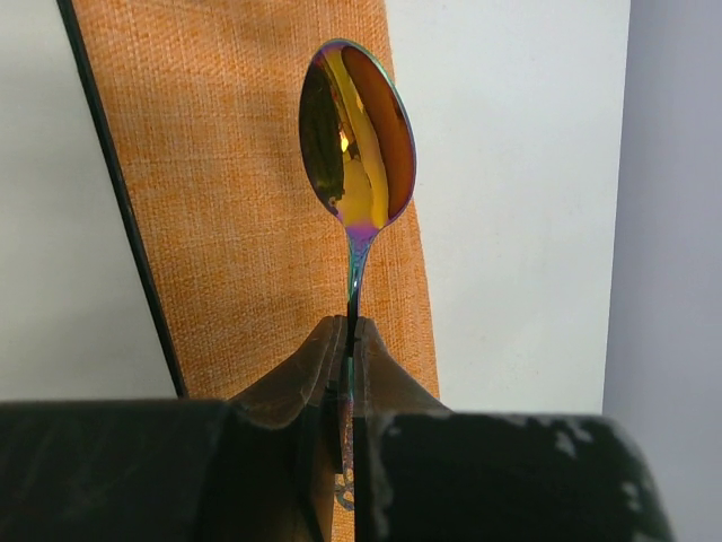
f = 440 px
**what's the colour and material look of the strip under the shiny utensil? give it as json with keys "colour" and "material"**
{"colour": "orange", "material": "woven fabric"}

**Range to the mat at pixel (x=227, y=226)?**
15.3 cm.

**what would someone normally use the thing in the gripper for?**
it's normally used for eating, stirring or scooping food.

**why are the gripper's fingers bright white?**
they aren't, they're dark/black

